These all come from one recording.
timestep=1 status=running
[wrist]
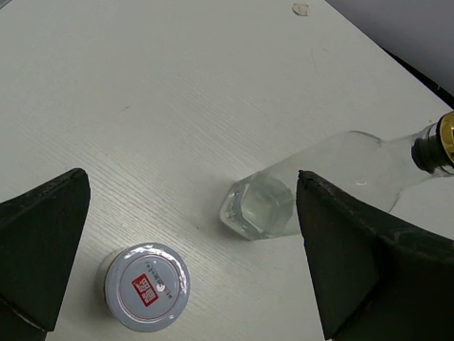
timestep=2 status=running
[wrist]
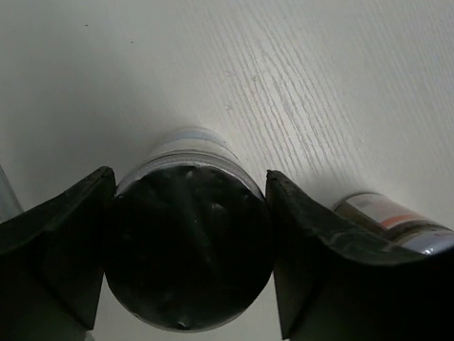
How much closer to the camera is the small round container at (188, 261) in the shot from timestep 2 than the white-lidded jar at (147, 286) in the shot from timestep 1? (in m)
0.152 m.

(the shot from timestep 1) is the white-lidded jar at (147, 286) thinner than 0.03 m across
No.

